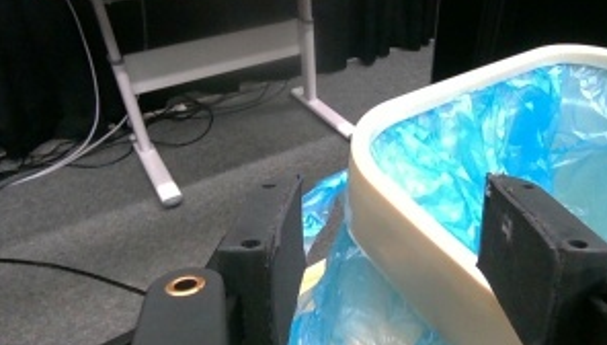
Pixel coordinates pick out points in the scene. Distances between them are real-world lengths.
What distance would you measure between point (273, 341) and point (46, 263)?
152.1 cm

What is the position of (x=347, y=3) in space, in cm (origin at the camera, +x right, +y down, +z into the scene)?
(22.3, -83.9, 222.2)

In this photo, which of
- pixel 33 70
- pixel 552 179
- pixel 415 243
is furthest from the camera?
pixel 33 70

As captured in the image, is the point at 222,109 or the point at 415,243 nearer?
the point at 415,243

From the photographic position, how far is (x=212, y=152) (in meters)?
1.801

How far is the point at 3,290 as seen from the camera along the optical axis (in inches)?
51.65

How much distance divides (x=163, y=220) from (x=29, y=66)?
0.783 m

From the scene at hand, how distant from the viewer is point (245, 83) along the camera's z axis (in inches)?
87.21

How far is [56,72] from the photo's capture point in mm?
1752

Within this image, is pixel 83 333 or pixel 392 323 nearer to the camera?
pixel 392 323

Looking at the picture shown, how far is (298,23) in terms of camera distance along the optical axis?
6.213ft

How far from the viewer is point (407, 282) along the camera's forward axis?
0.451 feet

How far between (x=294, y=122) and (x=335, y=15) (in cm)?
62.8

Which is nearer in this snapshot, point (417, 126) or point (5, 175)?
point (417, 126)

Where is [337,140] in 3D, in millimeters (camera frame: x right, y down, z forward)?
(142, -129, 1829)

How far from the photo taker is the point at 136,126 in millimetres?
1710

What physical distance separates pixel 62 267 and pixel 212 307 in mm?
1494

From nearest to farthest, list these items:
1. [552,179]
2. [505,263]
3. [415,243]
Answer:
[505,263] < [415,243] < [552,179]

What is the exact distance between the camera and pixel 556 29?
1.192 metres

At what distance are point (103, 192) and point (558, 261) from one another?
1.740 m

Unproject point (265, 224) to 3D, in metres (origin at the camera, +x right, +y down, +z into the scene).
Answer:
(-0.007, 0.010, 0.083)

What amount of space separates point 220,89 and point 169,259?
104.1 cm

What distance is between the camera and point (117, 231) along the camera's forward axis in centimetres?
147.7
